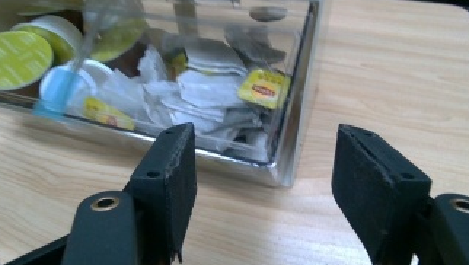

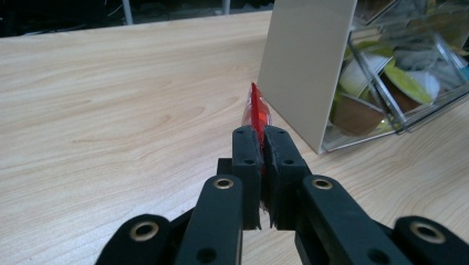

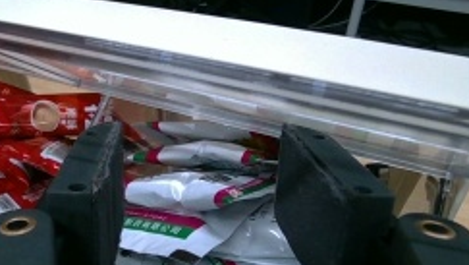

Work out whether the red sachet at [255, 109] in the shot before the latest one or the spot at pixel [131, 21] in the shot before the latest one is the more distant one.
the spot at pixel [131, 21] in the shot before the latest one
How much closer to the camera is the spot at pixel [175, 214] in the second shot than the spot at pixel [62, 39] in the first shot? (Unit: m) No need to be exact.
0.03 metres
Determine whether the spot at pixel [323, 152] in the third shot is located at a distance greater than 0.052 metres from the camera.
yes
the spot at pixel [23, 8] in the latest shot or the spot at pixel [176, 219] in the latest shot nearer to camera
the spot at pixel [176, 219] in the latest shot
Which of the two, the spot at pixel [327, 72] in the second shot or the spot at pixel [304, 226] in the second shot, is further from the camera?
the spot at pixel [327, 72] in the second shot
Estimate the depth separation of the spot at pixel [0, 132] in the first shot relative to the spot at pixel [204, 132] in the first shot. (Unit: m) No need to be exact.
0.10 metres
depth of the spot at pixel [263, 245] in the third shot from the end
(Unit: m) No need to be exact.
0.21 metres
